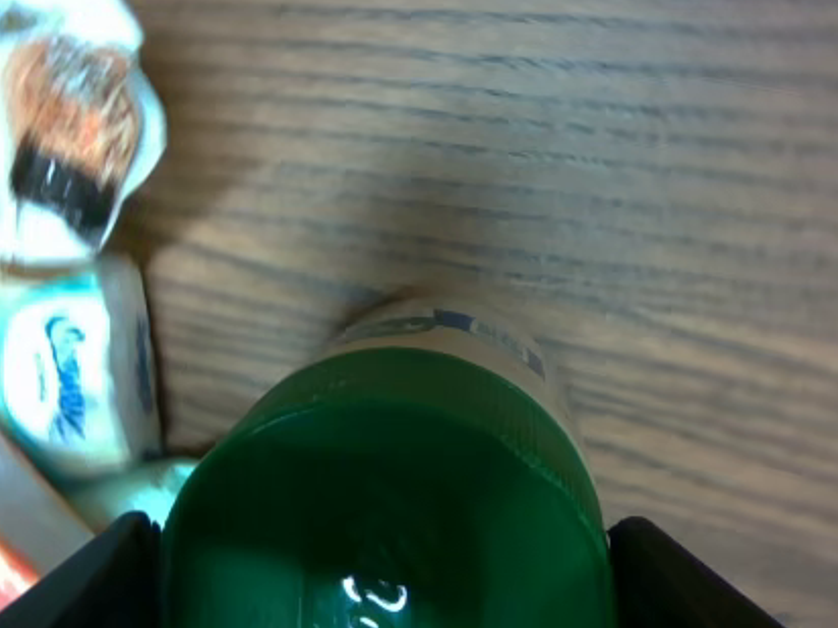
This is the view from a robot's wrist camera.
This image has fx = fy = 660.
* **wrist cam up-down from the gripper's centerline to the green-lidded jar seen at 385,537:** 0.01 m up
